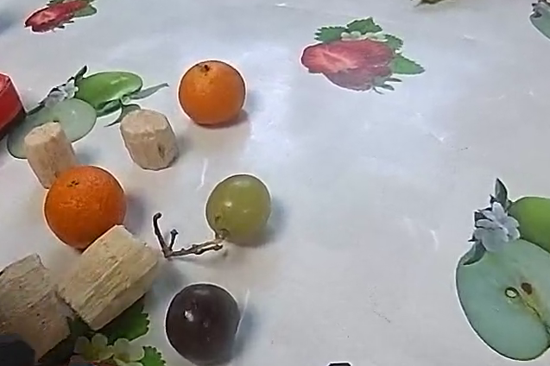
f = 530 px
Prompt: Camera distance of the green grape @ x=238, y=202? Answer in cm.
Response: That's 20.9 centimetres.

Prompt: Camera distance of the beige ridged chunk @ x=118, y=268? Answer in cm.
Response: That's 19.5 centimetres.

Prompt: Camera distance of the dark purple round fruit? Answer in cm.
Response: That's 17.8 centimetres.

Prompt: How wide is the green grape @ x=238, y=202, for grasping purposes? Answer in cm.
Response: It's about 2.6 centimetres across.

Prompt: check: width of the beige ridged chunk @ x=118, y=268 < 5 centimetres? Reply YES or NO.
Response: YES

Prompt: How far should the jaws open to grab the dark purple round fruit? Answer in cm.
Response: 2.5 centimetres or so.

